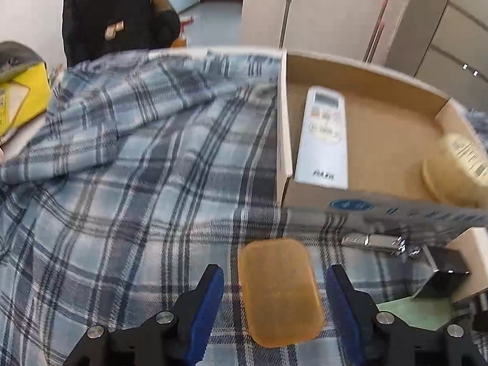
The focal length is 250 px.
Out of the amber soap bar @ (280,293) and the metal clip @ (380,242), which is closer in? The amber soap bar sits closer.
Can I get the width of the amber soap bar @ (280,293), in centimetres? Somewhere near 4.1 cm.
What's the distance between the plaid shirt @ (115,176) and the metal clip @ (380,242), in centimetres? They're about 21.1 cm apart.
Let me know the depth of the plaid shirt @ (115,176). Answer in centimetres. I'd estimate 16.9 cm.
